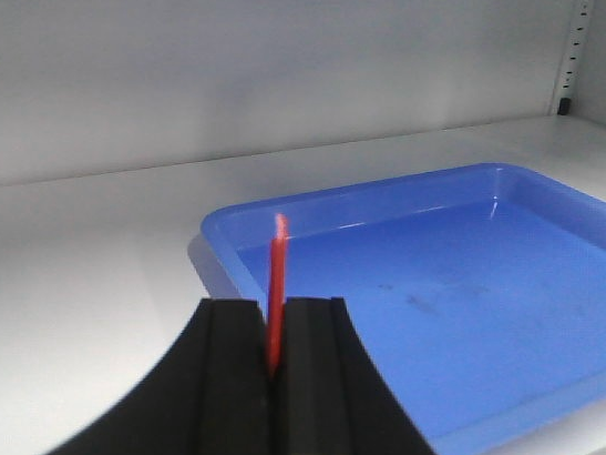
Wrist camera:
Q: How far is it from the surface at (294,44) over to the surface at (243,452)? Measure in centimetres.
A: around 57.6 cm
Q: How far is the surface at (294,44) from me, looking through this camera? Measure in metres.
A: around 0.602 m
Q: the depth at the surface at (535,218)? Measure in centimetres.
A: around 50.9 cm
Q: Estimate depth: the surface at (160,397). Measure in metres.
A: around 0.081 m
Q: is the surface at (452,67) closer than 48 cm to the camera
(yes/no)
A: no
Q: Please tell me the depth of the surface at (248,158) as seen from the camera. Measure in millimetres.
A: around 625 mm
